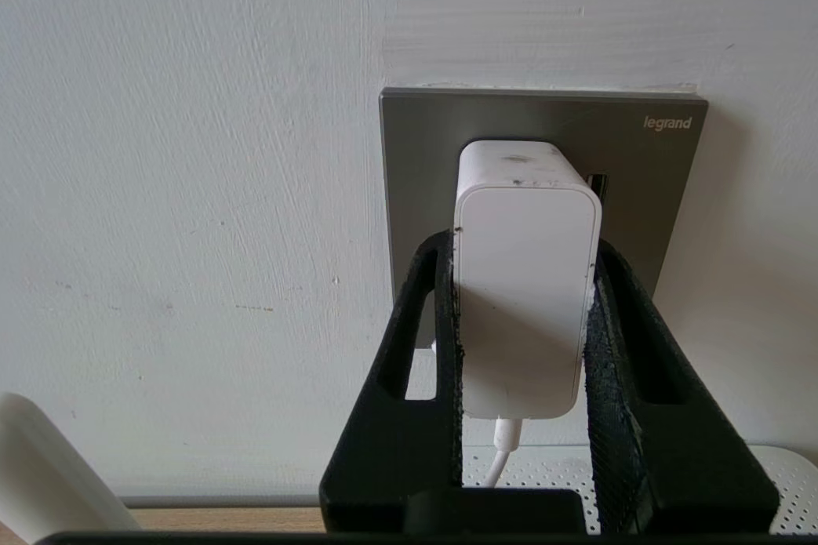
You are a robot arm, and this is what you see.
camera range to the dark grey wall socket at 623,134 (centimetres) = 14.1
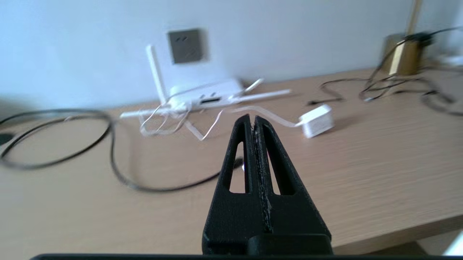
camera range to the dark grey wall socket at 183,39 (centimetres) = 65.3
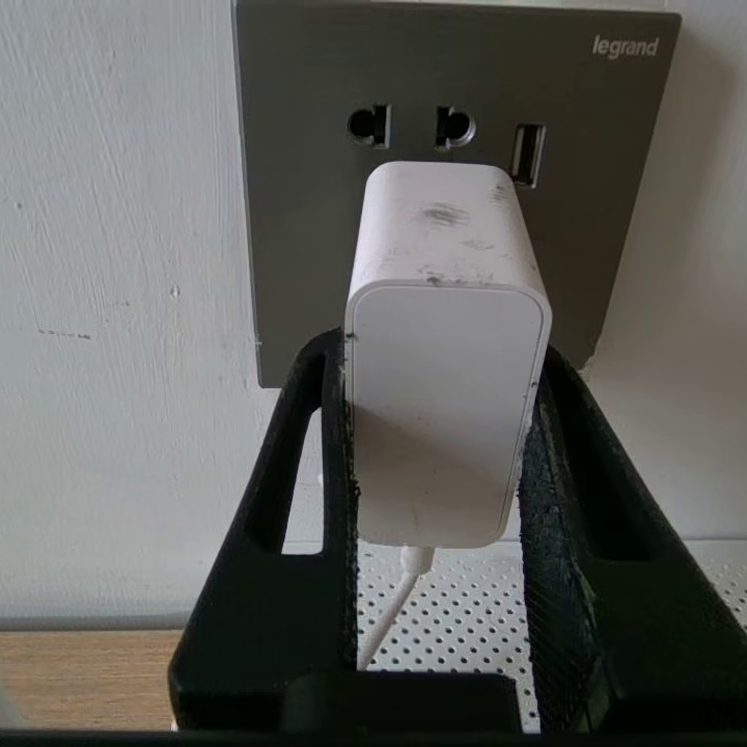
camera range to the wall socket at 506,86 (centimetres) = 13.8
